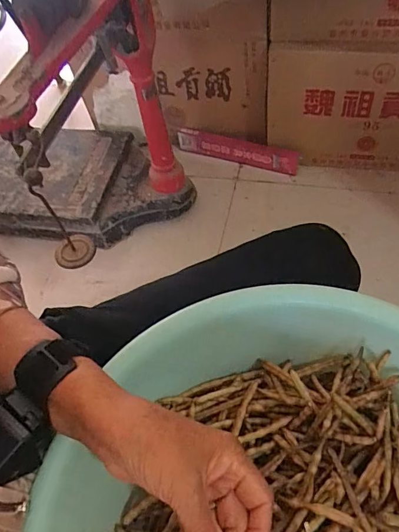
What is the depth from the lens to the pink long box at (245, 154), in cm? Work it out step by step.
Opposite edges: (177, 136), (298, 164)
Real span parallel to the image plane ≈ 31.3 cm
Span in pixels = √((298 - 177)² + (164 - 136)²) = 124 px
Focal length ≈ 420 px
Depth = focal length × real span / span in pixels = 420 × 31.3 / 124 = 106.0 cm
